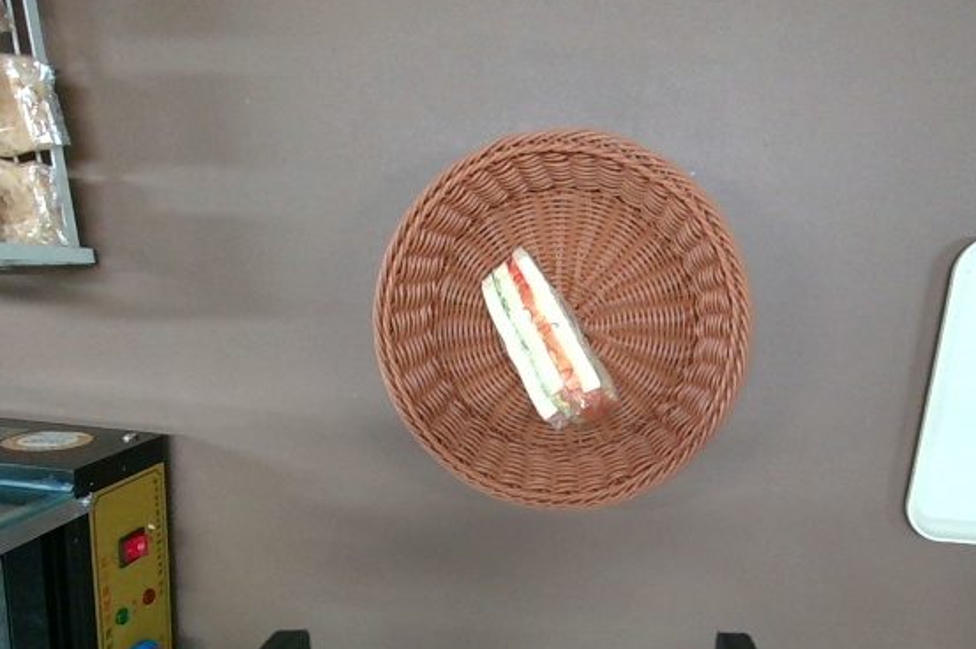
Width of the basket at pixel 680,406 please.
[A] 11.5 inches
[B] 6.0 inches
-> A
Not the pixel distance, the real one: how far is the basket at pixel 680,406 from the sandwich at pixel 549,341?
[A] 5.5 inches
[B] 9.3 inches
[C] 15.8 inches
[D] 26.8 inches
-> A
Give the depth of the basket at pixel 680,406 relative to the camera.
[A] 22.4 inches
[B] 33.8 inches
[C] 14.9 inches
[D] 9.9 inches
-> A
